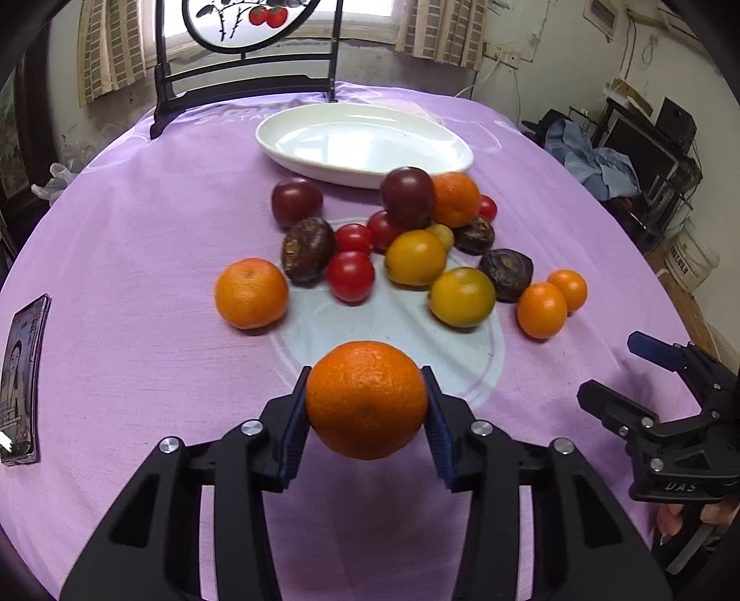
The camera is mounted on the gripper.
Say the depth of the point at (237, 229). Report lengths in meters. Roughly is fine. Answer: 0.21 meters
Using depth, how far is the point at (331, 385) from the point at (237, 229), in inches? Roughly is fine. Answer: 7 inches
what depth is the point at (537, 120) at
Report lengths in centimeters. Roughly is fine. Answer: 102 centimeters
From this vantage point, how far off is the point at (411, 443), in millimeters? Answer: 130 millimeters
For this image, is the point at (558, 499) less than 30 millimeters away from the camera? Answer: no
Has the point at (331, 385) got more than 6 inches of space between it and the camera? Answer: no
